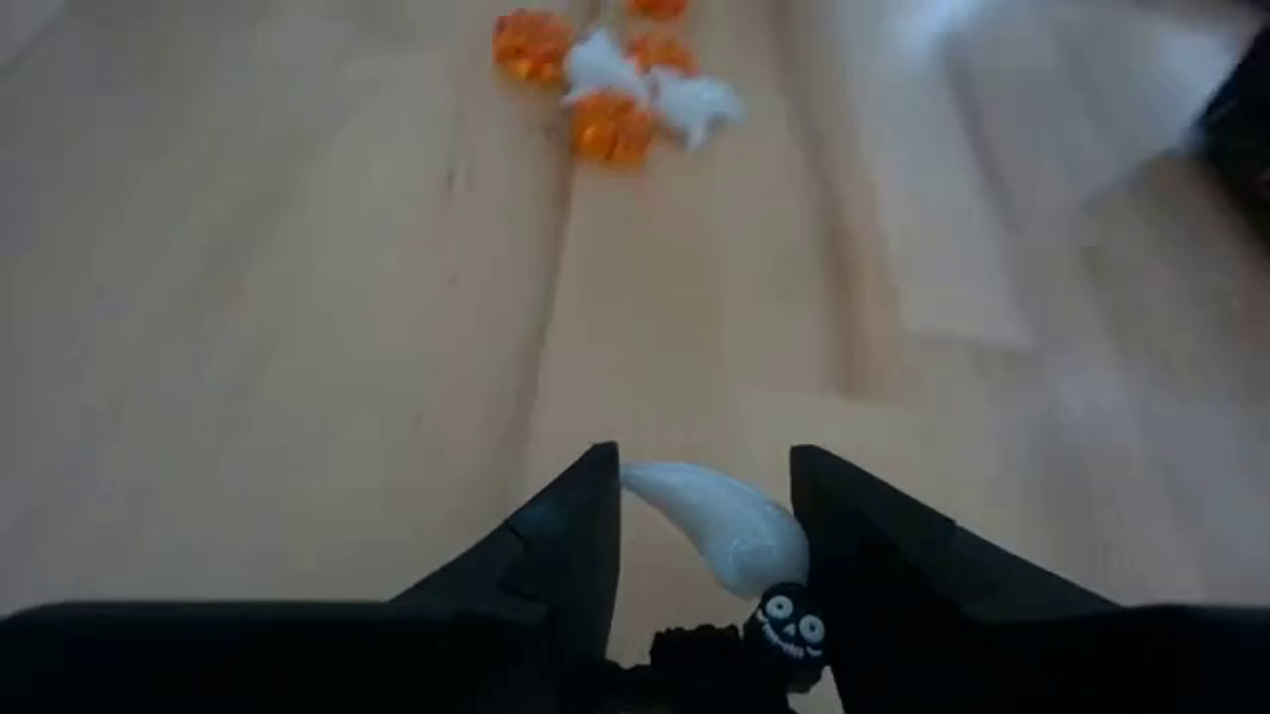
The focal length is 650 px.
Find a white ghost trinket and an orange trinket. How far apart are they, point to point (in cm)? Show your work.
White ghost trinket: at (695, 100), depth: about 19.5 cm
Orange trinket: at (530, 30), depth: about 19.7 cm
Gap in the image plane: about 5.5 cm
Depth gap = 19.7 - 19.5 = 0.2 cm
Distance = sqrt(gap in the image plane^2 + depth gap^2) = sqrt(5.5^2 + 0.2^2) = 5.5 cm
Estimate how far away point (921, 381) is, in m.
0.17
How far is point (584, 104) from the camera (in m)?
0.19
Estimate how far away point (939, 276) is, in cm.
18.8
